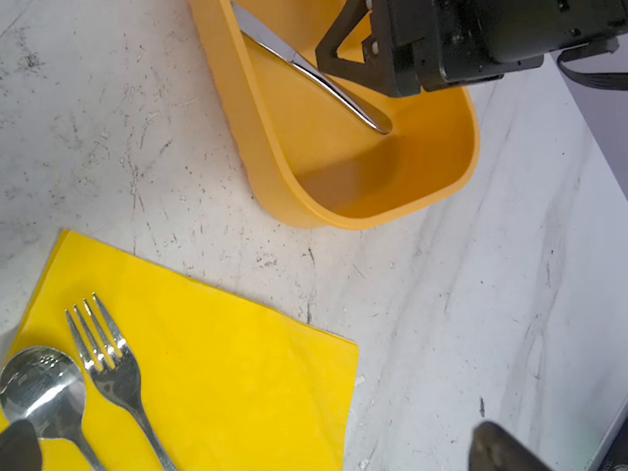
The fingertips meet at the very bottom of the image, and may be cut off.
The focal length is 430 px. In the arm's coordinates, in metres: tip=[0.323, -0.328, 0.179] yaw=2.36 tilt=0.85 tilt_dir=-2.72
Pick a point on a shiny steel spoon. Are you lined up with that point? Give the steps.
Shiny steel spoon: pixel (43, 394)
Spot straight below the gripper: (144, 392)
Gap right in the picture ≈ -0.048 m
Gap up in the picture ≈ 0.002 m
Picture right, in the arm's axes = (cos(yaw), sin(yaw)) = (cos(2.36), sin(2.36)) = (-0.710, 0.704)
Picture up, in the arm's axes = (-sin(yaw), cos(yaw)) = (-0.704, -0.710)
Move = gap right * picture right + gap up * picture up = -0.048 * (-0.710, 0.704) + 0.002 * (-0.704, -0.710) = (0.033, -0.035) m
Goal = tip + move = (0.323, -0.328) + (0.033, -0.035) = (0.356, -0.363) m
Distance to move = sqrt(0.033^2 + (-0.035)^2) = 0.048 m
Lined up (within 0.02 m)? 0.048 >= 0.02, so no
